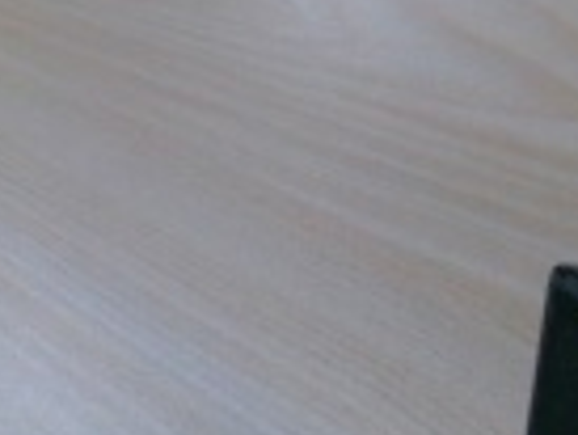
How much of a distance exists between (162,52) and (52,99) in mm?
30

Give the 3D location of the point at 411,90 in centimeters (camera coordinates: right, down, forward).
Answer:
(2.6, -2.8, 21.7)

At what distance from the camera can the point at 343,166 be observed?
20.4 centimetres

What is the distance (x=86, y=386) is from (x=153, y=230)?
0.040 m

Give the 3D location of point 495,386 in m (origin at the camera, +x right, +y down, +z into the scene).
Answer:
(0.035, 0.030, 0.169)

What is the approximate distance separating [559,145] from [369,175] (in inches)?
1.52

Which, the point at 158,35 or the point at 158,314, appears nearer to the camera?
the point at 158,314

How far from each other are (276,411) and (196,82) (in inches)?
3.63

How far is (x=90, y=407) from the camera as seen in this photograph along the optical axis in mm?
170

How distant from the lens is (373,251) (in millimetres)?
189

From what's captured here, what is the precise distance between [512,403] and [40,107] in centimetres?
13.1

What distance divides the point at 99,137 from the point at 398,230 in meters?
0.074

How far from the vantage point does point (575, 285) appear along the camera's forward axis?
0.328 feet

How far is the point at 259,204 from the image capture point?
0.654 feet

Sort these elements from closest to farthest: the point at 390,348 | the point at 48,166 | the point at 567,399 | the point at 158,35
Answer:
the point at 567,399 → the point at 390,348 → the point at 48,166 → the point at 158,35

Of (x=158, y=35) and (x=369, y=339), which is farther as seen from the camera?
(x=158, y=35)

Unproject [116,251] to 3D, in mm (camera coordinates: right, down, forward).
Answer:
(-37, 7, 194)

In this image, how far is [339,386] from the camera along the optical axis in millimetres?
170

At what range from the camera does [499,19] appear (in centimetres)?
23.0

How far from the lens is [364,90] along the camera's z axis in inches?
8.60

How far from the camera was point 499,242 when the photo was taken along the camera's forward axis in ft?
0.618

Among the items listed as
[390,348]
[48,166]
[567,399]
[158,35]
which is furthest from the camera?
[158,35]
